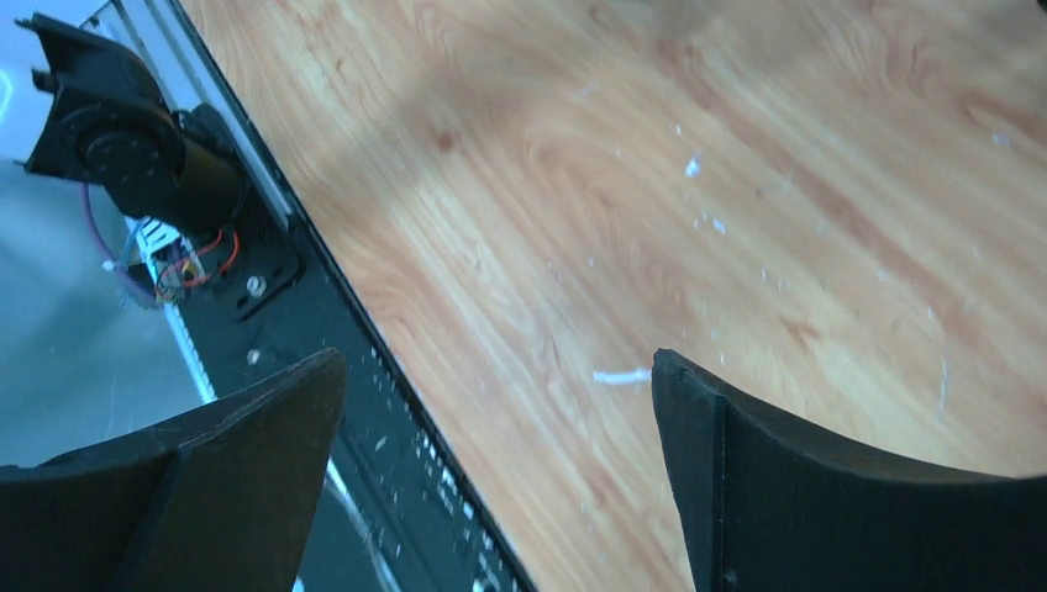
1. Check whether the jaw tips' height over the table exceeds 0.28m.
nope
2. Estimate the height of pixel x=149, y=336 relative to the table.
Its height is 0.000m.
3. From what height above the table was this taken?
It's 0.317m up.
